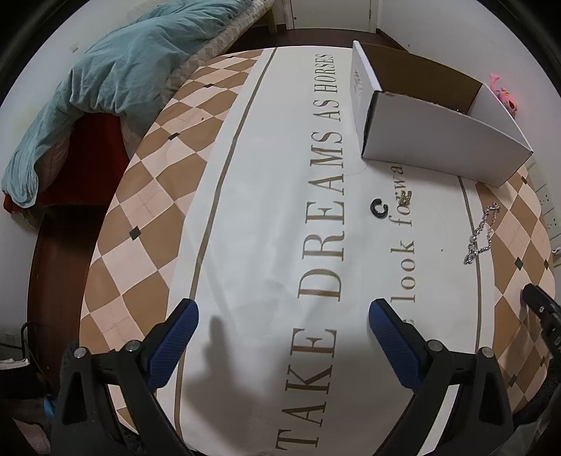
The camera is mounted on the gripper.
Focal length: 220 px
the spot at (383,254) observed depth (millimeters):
137
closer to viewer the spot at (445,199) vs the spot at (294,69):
spot at (445,199)
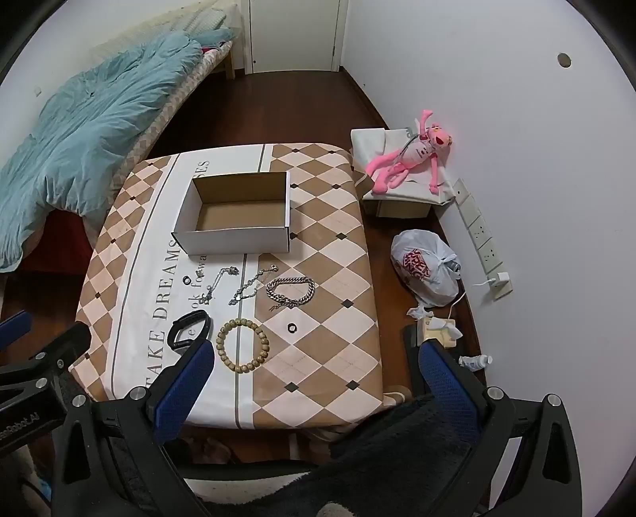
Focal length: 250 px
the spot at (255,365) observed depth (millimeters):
308
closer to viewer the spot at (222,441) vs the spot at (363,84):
spot at (222,441)
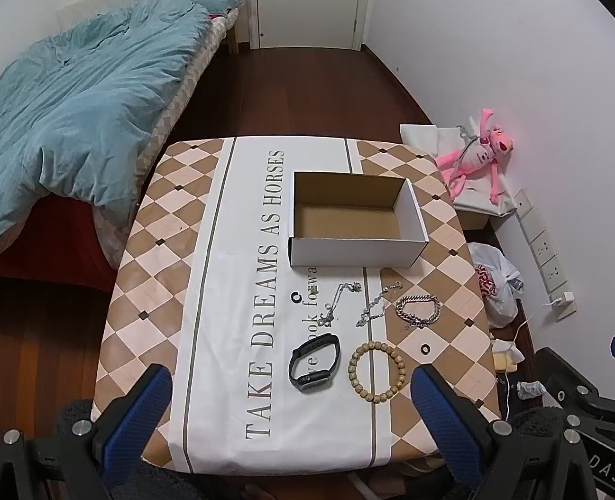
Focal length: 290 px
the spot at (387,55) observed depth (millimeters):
1688
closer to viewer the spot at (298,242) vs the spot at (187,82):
spot at (298,242)
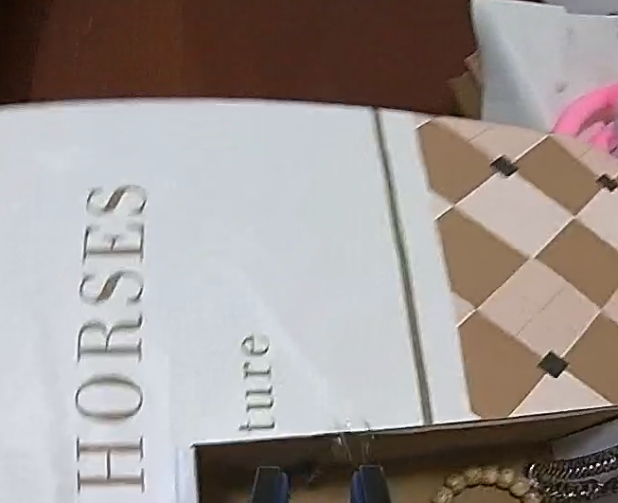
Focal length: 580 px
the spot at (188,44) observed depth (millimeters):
941
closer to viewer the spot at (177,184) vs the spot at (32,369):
spot at (32,369)
